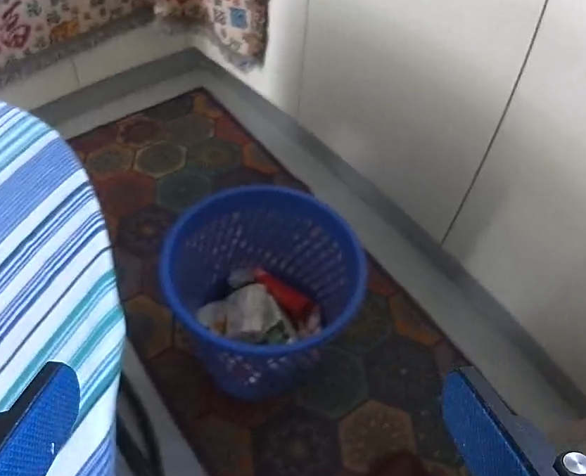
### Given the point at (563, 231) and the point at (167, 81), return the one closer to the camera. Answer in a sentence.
In the depth comparison of the point at (563, 231) and the point at (167, 81), the closer one is the point at (563, 231).

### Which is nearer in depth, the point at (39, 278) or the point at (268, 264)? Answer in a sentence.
Of the point at (39, 278) and the point at (268, 264), the lower depth value goes to the point at (39, 278).

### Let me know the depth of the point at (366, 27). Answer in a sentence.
From the viewpoint of this photo, the point at (366, 27) is 65.0 centimetres away.

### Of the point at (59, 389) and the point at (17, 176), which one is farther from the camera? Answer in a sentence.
Between the point at (17, 176) and the point at (59, 389), the object deeper in the scene is the point at (17, 176).

